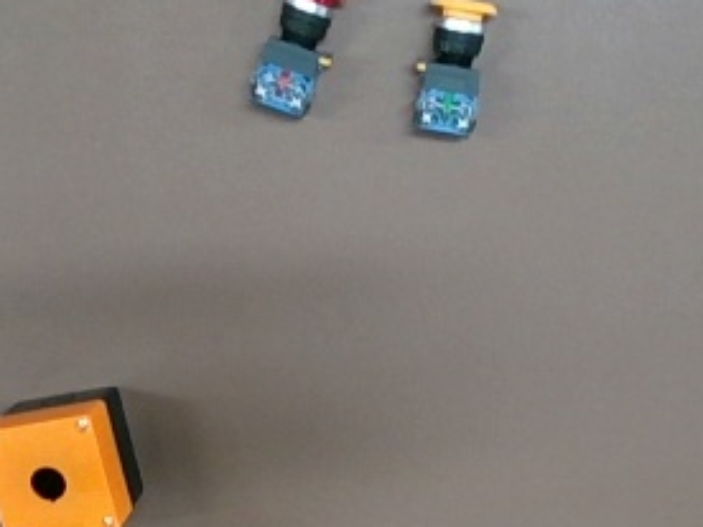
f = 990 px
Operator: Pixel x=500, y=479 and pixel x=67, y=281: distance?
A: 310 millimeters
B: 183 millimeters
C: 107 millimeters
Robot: A
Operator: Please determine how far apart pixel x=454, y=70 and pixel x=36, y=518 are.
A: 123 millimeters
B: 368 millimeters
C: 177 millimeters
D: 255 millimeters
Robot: B
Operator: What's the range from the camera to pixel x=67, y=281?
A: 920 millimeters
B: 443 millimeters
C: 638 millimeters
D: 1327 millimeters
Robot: C
